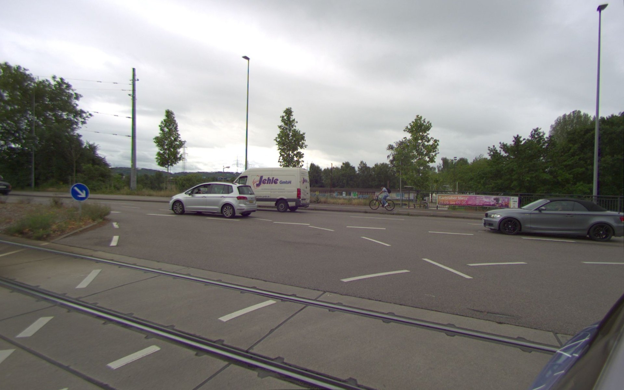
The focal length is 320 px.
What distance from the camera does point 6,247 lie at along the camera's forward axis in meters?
6.82

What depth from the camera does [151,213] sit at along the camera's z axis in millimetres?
14663

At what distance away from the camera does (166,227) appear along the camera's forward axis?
34.0 feet

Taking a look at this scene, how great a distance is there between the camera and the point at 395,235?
10243 millimetres

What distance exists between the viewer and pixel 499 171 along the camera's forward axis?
46193 mm

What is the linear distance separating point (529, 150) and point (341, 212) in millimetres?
34150

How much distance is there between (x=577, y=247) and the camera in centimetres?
877

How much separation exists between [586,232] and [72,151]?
4562cm

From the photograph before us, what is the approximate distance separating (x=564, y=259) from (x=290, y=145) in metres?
22.0

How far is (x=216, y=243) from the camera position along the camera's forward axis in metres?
7.82

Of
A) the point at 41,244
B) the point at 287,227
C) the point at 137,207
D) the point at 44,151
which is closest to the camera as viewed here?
the point at 41,244

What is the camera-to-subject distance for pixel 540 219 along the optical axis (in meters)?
11.4

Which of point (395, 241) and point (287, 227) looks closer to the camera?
point (395, 241)

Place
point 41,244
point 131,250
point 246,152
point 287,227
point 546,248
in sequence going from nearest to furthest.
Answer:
point 131,250
point 41,244
point 546,248
point 287,227
point 246,152

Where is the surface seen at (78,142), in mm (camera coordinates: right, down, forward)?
(-26808, -5445, 37655)

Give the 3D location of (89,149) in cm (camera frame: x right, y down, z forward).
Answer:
(-2646, -481, 3914)

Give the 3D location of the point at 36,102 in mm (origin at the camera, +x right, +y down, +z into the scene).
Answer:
(-32220, -10200, 38361)

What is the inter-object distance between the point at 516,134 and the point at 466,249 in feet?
141

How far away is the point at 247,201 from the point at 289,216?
261 cm

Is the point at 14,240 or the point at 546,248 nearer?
the point at 14,240

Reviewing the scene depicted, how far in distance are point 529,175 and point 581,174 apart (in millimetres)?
6732

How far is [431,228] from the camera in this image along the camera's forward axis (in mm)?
12299

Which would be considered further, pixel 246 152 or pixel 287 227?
pixel 246 152
